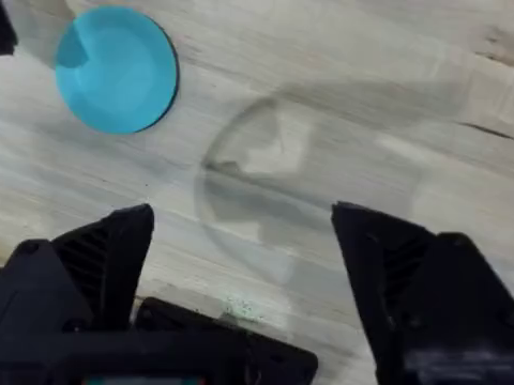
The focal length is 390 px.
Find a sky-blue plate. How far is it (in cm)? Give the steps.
Pixel: (115, 65)
Edge pixels: (56, 70), (177, 70)
Size in the image = 177 − 56 = 121 px
Real size ≈ 11.5 cm
Depth = focal length × real size / size in the image = 390 × 11.5 / 121 = 37.1 cm
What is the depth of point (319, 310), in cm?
41.2
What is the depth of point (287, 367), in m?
0.421
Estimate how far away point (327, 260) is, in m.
0.399
